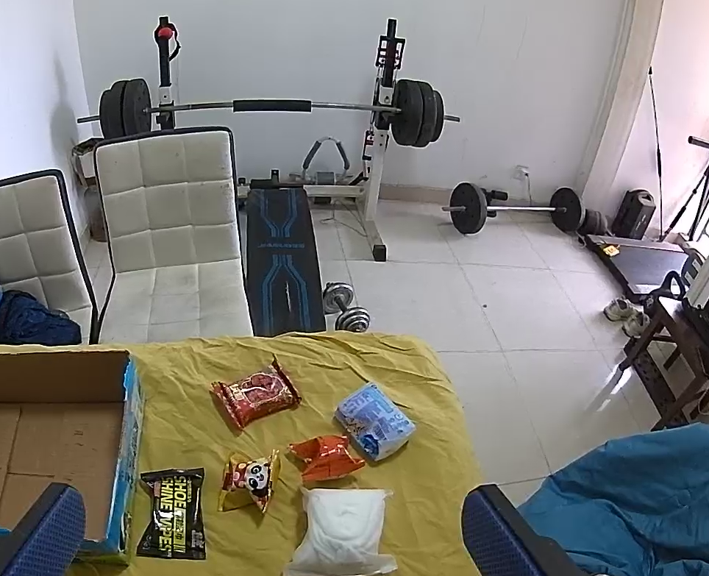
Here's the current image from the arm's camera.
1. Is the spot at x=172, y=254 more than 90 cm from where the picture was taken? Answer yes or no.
yes
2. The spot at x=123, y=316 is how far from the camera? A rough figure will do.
110 cm from the camera.
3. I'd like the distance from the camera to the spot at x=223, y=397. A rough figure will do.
Depth: 60 cm.
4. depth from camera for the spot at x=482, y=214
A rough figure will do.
Its depth is about 235 cm.
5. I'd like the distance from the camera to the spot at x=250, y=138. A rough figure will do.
About 217 cm from the camera.
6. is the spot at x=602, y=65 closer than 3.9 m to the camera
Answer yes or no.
yes
